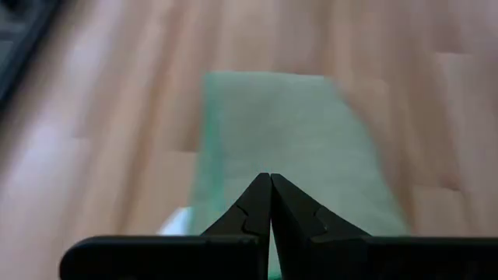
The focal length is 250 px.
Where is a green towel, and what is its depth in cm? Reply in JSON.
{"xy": [284, 128], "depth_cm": 21.2}
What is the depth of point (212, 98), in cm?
22.5
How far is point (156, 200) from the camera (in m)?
0.19
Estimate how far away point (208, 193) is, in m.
0.20
